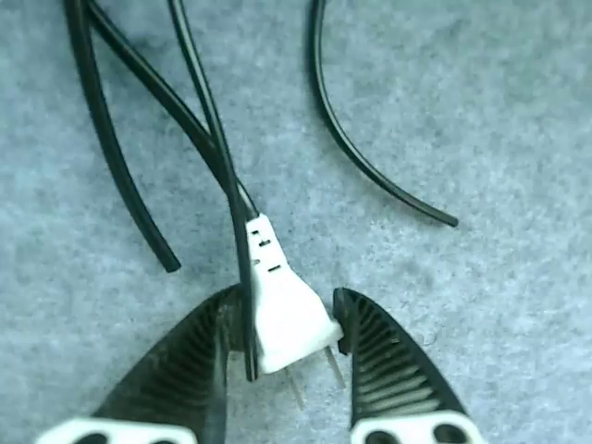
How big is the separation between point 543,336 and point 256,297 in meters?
0.119

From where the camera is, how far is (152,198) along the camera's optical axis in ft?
0.413

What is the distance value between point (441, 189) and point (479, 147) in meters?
0.018

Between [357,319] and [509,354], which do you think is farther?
[509,354]

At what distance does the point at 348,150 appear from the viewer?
13.2 cm

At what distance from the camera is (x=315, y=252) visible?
5.49 inches

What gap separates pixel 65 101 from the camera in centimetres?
11.6

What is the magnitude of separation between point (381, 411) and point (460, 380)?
0.095 metres

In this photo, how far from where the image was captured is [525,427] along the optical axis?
172 millimetres

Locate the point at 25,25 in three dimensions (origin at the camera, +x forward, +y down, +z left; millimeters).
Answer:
(110, -52, 75)

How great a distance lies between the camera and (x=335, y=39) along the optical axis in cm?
12.4

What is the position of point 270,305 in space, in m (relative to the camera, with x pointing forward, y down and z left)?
(0.115, 0.023, 0.010)

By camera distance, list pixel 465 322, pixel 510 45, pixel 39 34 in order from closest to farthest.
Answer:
pixel 39 34
pixel 510 45
pixel 465 322

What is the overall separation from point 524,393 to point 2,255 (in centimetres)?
19.3

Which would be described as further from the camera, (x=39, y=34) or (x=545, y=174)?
(x=545, y=174)

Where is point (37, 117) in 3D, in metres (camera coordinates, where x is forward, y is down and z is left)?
(0.117, -0.029, 0.075)

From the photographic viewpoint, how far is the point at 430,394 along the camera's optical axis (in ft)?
0.280

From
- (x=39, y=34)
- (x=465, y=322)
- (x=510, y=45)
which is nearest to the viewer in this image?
(x=39, y=34)

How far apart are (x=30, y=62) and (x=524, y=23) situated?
0.480ft

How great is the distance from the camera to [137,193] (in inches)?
4.88

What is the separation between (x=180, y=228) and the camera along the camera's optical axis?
12.9cm

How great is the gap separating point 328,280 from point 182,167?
0.060m

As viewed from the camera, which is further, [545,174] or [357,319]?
[545,174]
